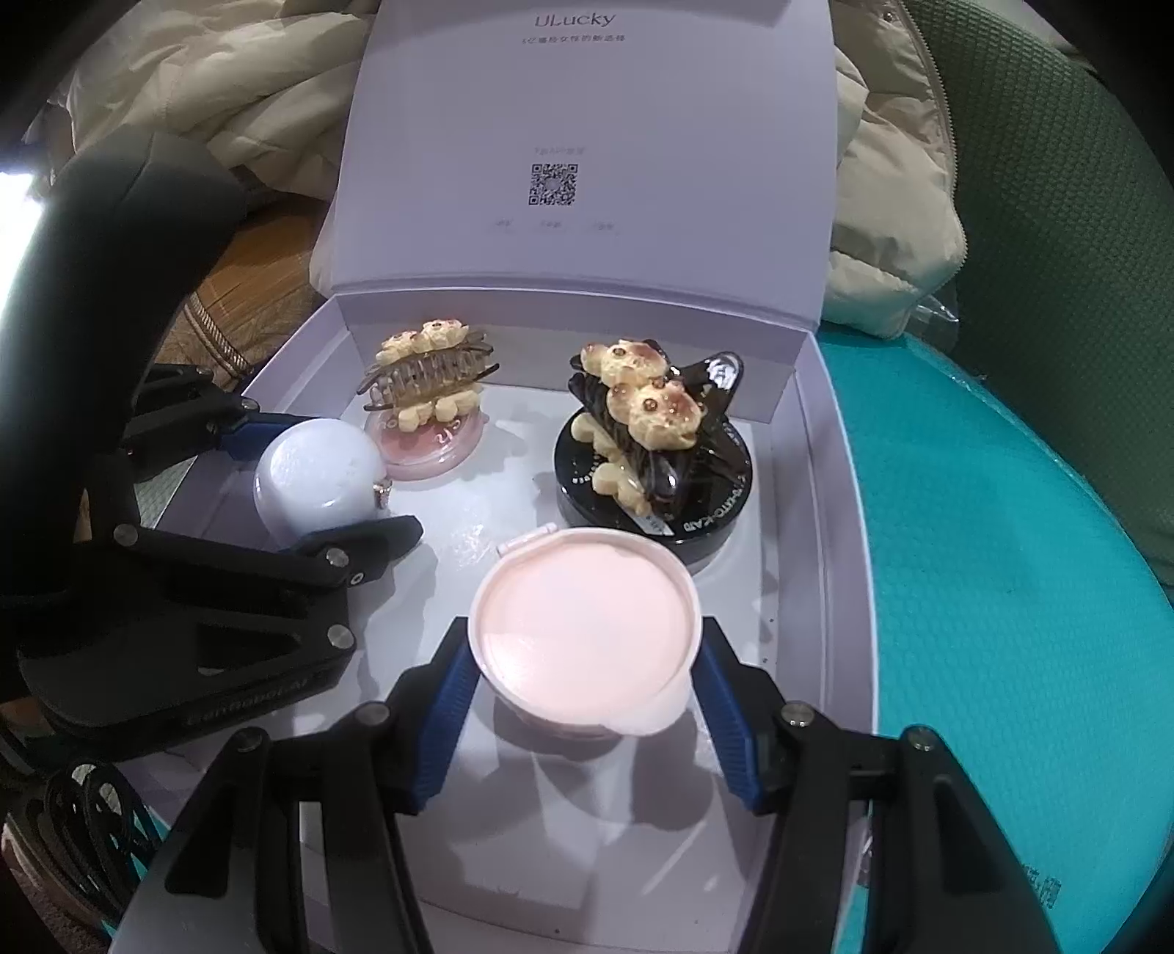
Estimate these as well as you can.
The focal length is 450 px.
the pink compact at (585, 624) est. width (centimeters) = 5.6
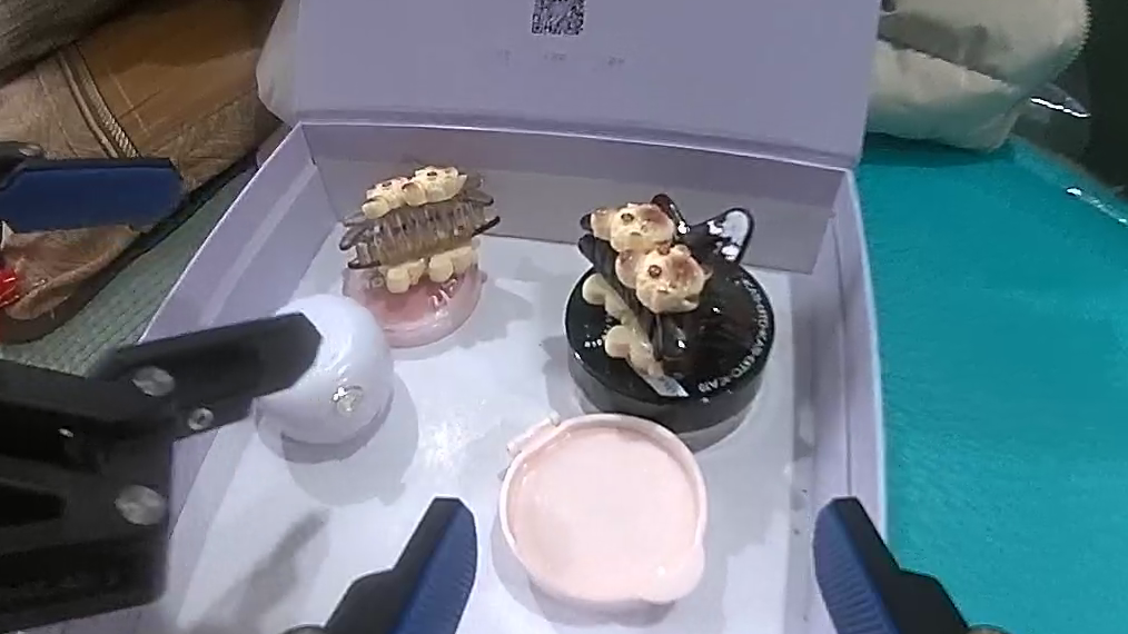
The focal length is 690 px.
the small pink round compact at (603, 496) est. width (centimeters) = 5.9
